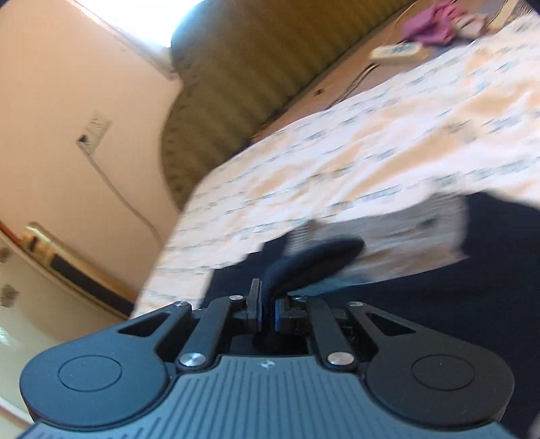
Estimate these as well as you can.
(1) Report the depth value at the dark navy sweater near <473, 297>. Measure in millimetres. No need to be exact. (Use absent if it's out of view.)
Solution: 130
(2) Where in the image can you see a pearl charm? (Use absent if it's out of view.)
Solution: absent
